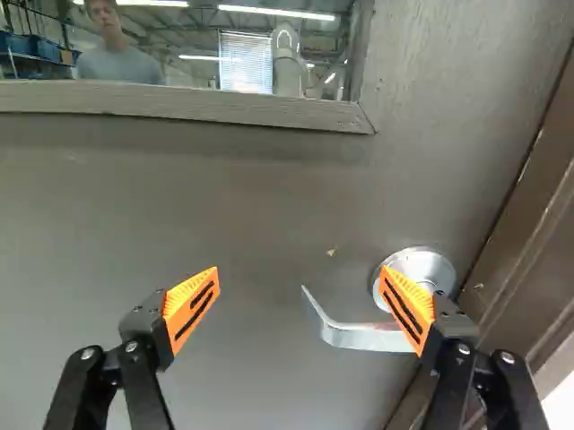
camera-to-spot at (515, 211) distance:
7.2 in.
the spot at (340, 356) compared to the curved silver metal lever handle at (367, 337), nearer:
The curved silver metal lever handle at (367, 337).
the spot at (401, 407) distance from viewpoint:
12.9 in.
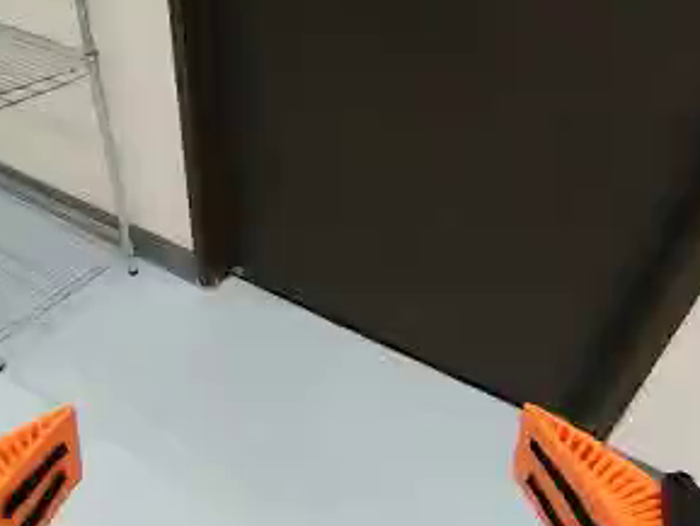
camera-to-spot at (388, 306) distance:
48.6 in.
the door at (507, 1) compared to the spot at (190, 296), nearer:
The door at (507, 1).
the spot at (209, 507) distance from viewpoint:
38.2 in.
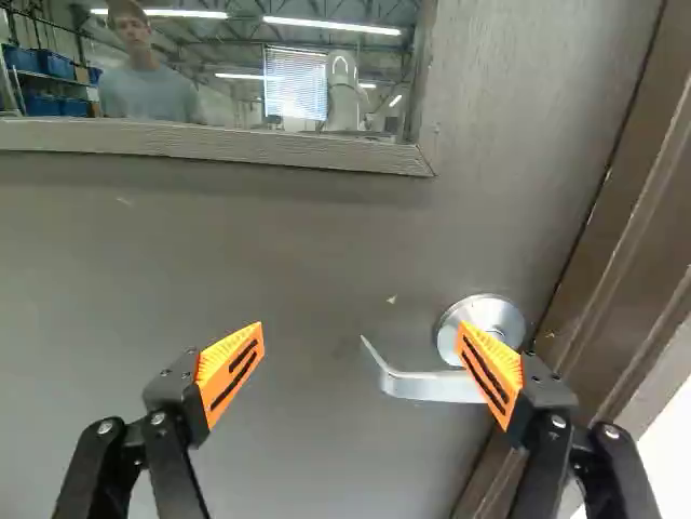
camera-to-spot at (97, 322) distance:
9.1 in.
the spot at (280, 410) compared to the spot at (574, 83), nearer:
The spot at (574, 83).
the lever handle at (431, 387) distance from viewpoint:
7.5 in.
